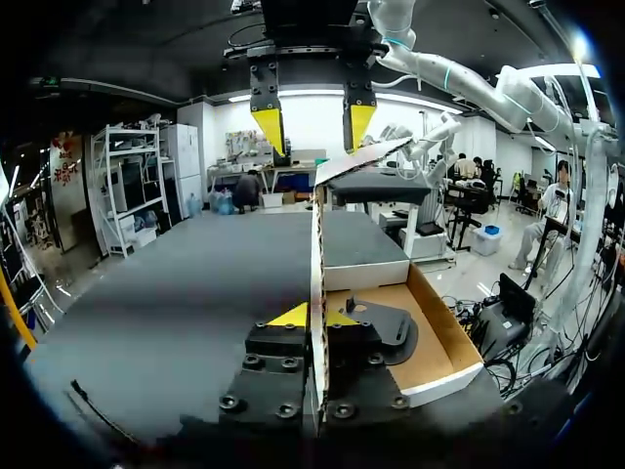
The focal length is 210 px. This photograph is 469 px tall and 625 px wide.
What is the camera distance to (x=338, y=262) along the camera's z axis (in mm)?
368

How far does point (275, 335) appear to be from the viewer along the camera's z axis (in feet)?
0.256

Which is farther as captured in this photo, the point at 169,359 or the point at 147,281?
the point at 147,281

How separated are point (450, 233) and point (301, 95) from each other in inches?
166.36

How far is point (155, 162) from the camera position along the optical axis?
2.696 meters

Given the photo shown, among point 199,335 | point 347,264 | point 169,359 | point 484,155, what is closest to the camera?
point 169,359

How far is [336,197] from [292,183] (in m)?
3.285

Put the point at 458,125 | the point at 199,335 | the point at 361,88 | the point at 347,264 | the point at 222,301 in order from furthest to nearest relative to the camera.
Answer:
the point at 458,125 → the point at 347,264 → the point at 222,301 → the point at 199,335 → the point at 361,88

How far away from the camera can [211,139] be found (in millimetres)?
4251

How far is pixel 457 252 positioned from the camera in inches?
74.97

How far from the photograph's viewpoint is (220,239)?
490mm

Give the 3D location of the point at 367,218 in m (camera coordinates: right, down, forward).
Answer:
(0.163, -0.034, 0.615)

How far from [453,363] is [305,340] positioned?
0.180 metres

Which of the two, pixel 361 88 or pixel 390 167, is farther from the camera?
pixel 390 167

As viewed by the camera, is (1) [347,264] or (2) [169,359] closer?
(2) [169,359]

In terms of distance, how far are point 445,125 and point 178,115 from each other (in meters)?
5.347

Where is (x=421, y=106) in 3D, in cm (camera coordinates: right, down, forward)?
(281.5, -321.6, 418.7)

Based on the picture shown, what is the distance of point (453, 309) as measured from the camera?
111.2 cm

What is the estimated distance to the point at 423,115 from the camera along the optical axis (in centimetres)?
158.5

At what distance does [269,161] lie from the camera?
462.8 centimetres

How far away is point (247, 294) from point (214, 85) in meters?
5.253

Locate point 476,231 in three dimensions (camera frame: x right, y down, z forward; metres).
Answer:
(1.903, 0.020, 1.880)

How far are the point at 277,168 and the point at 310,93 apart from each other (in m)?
1.952
